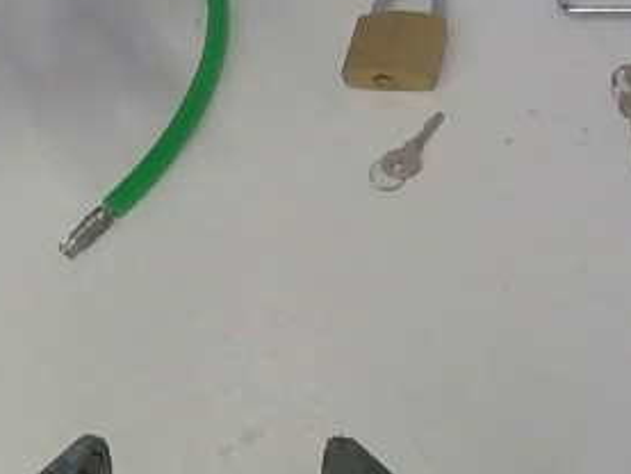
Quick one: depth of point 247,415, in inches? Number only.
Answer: 16.0
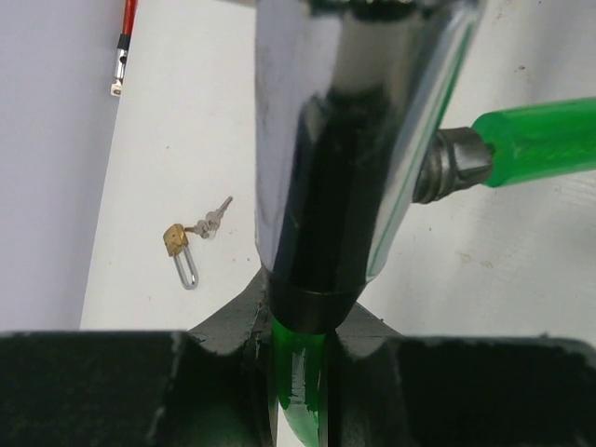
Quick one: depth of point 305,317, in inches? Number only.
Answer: 3.0
